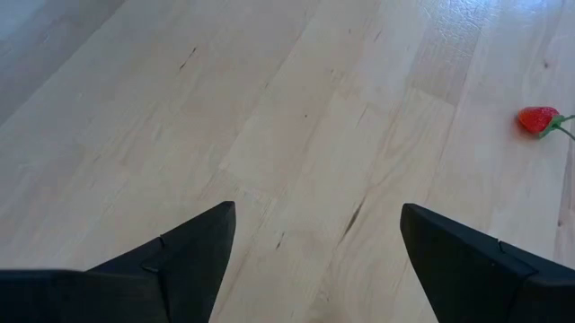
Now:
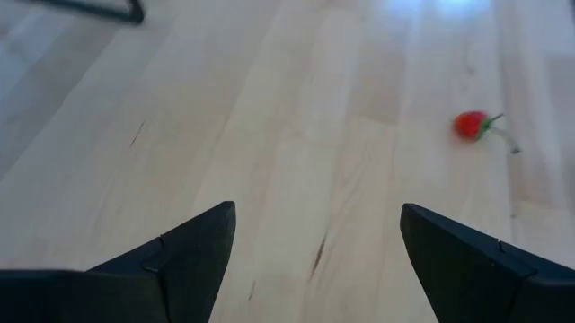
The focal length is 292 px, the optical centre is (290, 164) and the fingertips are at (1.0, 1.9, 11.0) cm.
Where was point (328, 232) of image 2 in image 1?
[365, 200]
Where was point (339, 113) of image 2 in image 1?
[398, 80]
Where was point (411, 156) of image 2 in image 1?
[465, 141]
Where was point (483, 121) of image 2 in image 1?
[553, 119]
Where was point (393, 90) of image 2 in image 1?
[460, 69]
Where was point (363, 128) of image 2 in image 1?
[421, 101]
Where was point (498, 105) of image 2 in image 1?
[569, 106]
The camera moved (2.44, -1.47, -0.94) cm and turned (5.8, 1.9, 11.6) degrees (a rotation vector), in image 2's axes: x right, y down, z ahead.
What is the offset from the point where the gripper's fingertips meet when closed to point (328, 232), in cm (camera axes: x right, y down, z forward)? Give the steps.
In image 1: (365, 200)
Lens distortion: small
With the camera's turn undone = (365, 200) rotated by (-5.8, -1.9, -11.6) degrees = (365, 215)
Disparity in x = 365 − 328 = 37 px
Pixels from centre = 365 − 290 = 75 px
Depth = (focal length × move right − pixels from centre × move ahead) ÷ disparity = (292 × 2.44 − 75 × (-0.94)) ÷ 37 = (712.48 − (-70.5)) ÷ 37 = 782.98 ÷ 37 = 21.2 cm
Right of the camera = (x − centre x) × depth ÷ focal length = (328 − 290) × 21.2 ÷ 292 = 2.8 cm
Down from the camera = (y − centre y) × depth ÷ focal length = (232 − 164) × 21.2 ÷ 292 = 4.9 cm
From the fingertips = (right, down, depth) − fingertips = (2.8, 4.9, 21.2) − (1.0, 1.9, 11.0) = (1.8, 3.0, 10.2) cm
If I closed now, would that point be between the fingertips? no
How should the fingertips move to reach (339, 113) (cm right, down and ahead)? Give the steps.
In image 1: (398, 80)
Lens distortion: small
With the camera's turn undone = (398, 80) rotated by (-5.8, -1.9, -11.6) degrees = (369, 94)
Disparity in x = 369 − 339 = 30 px
Pixels from centre = 369 − 290 = 79 px
Depth = (focal length × move right − pixels from centre × move ahead) ÷ disparity = (292 × 2.44 − 79 × (-0.94)) ÷ 30 = (712.48 − (-74.26)) ÷ 30 = 786.74 ÷ 30 = 26.2 cm
Right of the camera = (x − centre x) × depth ÷ focal length = (339 − 290) × 26.2 ÷ 292 = 4.4 cm
Down from the camera = (y − centre y) × depth ÷ focal length = (113 − 164) × 26.2 ÷ 292 = -4.6 cm
From the fingertips = (right, down, depth) − fingertips = (4.4, -4.6, 26.2) − (1.0, 1.9, 11.0) = (3.4, -6.5, 15.2) cm
If I closed now, would that point be between the fingertips? no
